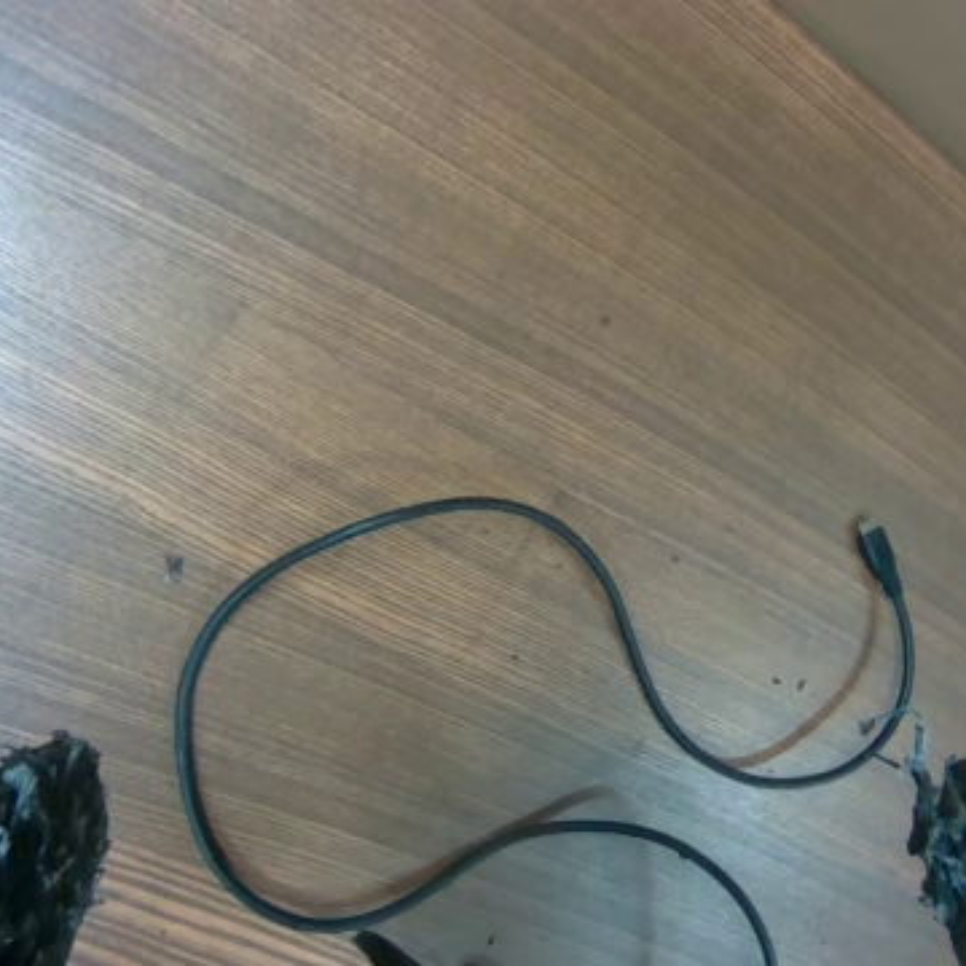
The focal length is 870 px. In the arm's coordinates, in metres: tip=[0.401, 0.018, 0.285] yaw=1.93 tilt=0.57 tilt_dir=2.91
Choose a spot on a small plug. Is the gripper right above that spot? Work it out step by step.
Small plug: at (870, 535)
Going straight down, the gripper lands at: (291, 567)
Offset right in the picture ≈ 0.312 m
Offset up in the picture ≈ 0.013 m
Picture right, in the arm's axes = (cos(yaw), sin(yaw)) = (cos(1.93), sin(1.93)) = (-0.352, 0.936)
Picture up, in the arm's axes = (-sin(yaw), cos(yaw)) = (-0.936, -0.352)
Move = offset right × picture right + offset up × picture up = 0.312 × (-0.352, 0.936) + 0.013 × (-0.936, -0.352) = (-0.122, 0.287) m
Target = tip + move = (0.401, 0.018) + (-0.122, 0.287) = (0.279, 0.305) m
Distance to move = √((-0.122)² + 0.287²) = 0.312 m
Lined up (within 0.02 m)? 0.312 ≥ 0.02, so no
